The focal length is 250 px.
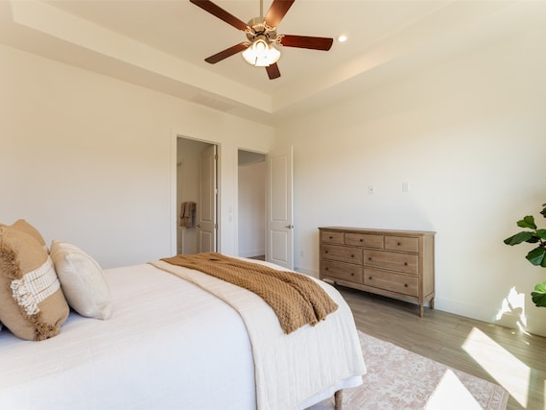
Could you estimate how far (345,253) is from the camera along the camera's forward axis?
337cm

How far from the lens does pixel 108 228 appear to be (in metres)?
3.07

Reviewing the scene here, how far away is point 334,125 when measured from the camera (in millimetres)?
3997

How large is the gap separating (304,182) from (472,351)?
3.05 m

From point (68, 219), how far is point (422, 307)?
3.94 m

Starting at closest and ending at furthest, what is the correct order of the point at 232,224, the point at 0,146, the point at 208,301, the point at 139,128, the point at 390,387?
the point at 208,301, the point at 390,387, the point at 0,146, the point at 139,128, the point at 232,224

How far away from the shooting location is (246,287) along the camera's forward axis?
55.6 inches

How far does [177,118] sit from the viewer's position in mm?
3674

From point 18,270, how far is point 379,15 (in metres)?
3.27

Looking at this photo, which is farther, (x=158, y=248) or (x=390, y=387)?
(x=158, y=248)

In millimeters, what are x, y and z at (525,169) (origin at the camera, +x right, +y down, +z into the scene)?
(2382, -336, 2417)

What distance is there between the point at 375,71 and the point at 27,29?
3489 mm

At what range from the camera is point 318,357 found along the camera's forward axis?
1.31 metres

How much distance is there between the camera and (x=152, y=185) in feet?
11.3

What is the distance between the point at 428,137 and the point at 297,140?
2.09 metres

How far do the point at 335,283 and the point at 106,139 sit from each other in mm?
3660

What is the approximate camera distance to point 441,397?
1576 millimetres

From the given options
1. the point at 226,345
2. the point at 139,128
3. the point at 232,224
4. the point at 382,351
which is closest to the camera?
the point at 226,345

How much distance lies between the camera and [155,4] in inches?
91.7

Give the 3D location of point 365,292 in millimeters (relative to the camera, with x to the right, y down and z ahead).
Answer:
(1268, 1200, 3513)

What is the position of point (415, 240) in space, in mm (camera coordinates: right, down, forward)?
(1536, 380, 2745)

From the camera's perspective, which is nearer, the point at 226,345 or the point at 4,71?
the point at 226,345

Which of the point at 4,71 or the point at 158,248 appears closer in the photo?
the point at 4,71
